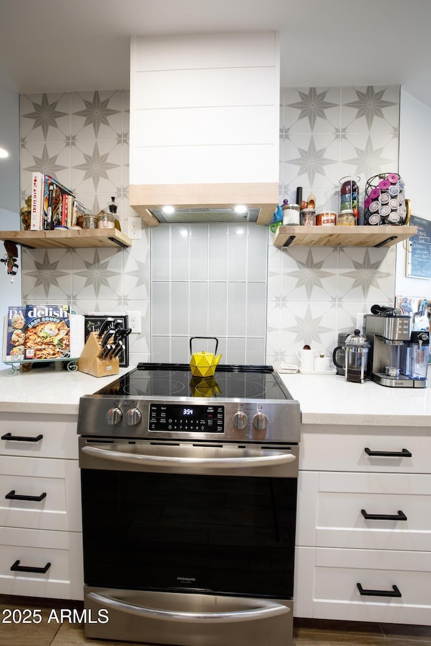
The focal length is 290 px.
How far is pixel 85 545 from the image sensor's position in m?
1.07

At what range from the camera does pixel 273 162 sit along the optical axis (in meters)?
1.24

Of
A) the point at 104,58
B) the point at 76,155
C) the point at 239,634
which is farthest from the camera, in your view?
the point at 76,155

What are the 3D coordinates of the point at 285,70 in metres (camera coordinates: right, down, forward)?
(0.35, -1.28, 1.47)

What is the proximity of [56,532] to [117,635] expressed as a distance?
431mm

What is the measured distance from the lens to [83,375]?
146cm

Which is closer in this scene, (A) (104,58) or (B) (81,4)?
(B) (81,4)

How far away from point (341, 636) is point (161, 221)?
2.02m

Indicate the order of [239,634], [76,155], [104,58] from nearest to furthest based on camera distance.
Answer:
[239,634]
[104,58]
[76,155]

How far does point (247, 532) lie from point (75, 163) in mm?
2035

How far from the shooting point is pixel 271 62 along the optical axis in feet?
4.05

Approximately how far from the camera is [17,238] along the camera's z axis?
1469 mm

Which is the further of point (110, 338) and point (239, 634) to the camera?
point (110, 338)

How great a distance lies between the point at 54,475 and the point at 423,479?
4.47 feet

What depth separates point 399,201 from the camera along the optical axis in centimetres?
137

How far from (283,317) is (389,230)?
2.16 feet

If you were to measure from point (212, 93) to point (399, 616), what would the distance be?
7.19 ft

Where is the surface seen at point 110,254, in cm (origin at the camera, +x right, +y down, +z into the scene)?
(-62, -41, 170)

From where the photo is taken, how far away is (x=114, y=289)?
67.4 inches

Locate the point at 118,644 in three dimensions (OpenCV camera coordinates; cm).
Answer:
(-36, 120, 108)

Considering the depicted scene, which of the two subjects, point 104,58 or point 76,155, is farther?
point 76,155

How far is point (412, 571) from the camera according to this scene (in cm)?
106

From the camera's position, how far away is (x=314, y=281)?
164 cm
